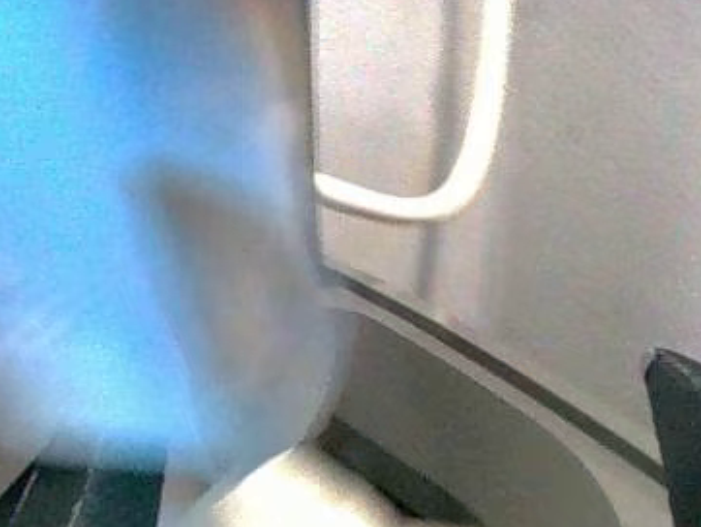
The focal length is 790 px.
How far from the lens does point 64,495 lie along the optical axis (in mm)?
76

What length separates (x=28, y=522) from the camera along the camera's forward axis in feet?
0.240

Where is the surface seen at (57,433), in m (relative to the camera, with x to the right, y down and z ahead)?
(-0.030, 0.018, 0.080)

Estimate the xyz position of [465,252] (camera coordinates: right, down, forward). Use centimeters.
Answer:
(10.8, -1.0, 75.8)

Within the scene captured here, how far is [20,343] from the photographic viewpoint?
0.080 m

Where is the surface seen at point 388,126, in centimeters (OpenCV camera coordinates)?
(3.1, -11.4, 67.0)

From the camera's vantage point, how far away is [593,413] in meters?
0.333

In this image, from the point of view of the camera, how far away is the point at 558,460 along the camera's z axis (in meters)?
0.328

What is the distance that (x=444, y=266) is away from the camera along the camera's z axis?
75.0 cm

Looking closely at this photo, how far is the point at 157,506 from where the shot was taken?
0.088 metres

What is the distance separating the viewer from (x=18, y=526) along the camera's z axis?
7.3cm

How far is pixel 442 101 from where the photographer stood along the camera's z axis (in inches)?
27.20
